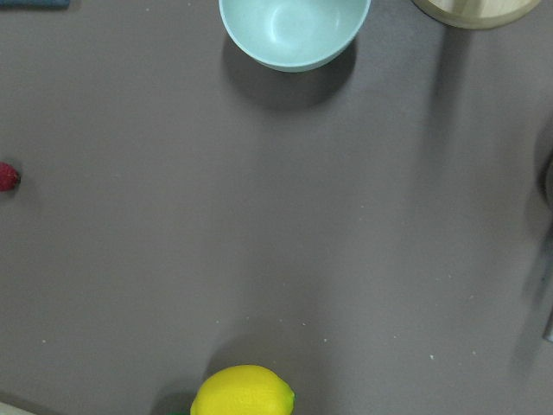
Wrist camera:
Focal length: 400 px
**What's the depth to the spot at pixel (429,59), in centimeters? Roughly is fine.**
about 38 centimeters

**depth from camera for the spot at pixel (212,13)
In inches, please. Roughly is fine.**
about 16 inches

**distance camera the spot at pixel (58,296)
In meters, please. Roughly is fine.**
about 0.42 meters

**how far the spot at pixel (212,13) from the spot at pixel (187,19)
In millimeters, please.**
about 28 millimeters

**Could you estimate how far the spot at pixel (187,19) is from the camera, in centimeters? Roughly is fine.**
about 42 centimeters

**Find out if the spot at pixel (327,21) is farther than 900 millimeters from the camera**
no

